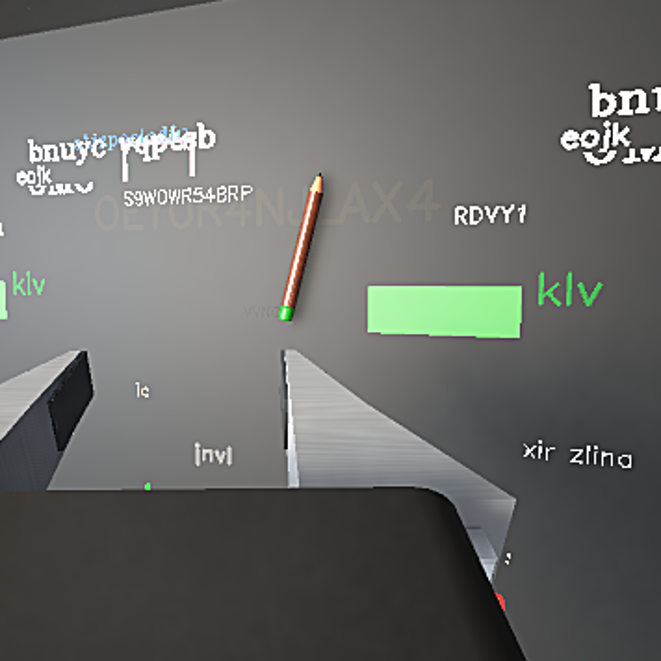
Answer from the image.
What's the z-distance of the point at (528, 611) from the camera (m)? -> 0.294
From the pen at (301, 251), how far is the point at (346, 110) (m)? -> 0.084
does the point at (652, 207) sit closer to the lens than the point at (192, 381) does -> Yep.
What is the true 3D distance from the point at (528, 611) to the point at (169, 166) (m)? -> 0.338
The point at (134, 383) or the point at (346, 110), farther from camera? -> point at (134, 383)
